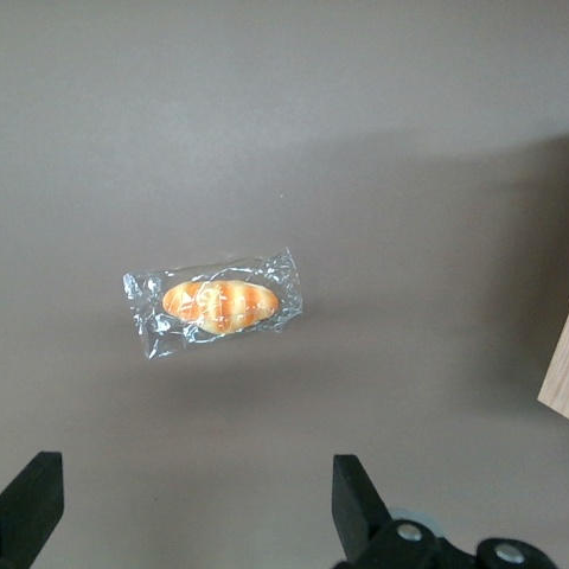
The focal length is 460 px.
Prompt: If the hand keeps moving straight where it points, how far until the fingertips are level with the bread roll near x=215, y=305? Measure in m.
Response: Still 0.367 metres.

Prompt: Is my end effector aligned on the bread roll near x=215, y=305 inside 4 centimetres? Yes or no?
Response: yes

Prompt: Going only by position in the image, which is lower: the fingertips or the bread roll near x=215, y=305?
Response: In the image, the fingertips appear lower than the bread roll near x=215, y=305.

